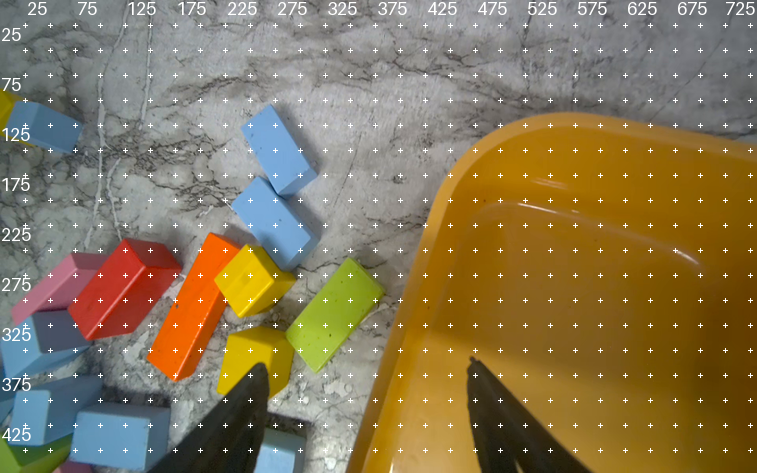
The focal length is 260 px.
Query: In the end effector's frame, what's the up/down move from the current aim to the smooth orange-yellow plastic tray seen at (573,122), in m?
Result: up: 0.077
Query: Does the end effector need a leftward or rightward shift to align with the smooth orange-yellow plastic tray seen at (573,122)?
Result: right
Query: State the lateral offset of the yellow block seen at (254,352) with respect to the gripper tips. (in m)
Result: left: 0.065
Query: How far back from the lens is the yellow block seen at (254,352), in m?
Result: 0.149
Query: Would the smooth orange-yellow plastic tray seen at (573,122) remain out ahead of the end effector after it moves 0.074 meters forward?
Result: No.
